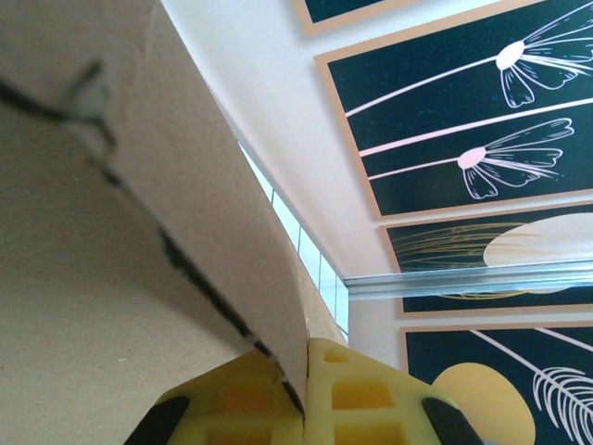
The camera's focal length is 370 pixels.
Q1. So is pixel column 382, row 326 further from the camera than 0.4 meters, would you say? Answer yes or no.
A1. yes

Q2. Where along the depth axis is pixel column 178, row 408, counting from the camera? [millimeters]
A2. That's 61 millimeters.

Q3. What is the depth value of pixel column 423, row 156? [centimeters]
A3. 47.1 centimeters.

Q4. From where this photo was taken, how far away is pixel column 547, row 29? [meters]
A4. I'd say 0.316 meters.

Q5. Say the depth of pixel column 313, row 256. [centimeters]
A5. It's roughly 59.9 centimeters from the lens.

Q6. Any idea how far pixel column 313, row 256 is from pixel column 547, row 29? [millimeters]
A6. Around 406 millimeters, point to point.

